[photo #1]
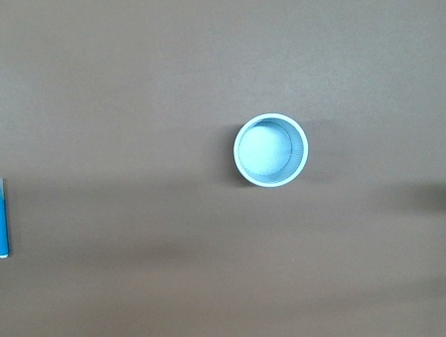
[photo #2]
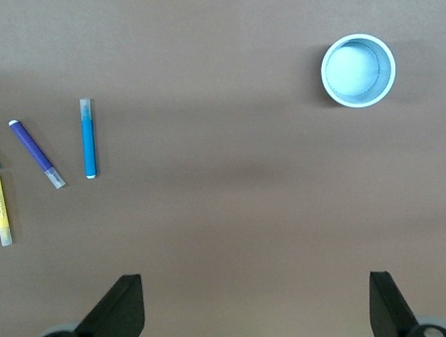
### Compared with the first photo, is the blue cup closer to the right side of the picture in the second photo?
yes

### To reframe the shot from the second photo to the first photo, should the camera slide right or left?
right

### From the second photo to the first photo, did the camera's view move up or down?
up

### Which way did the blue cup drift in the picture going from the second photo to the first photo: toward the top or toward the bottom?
toward the bottom

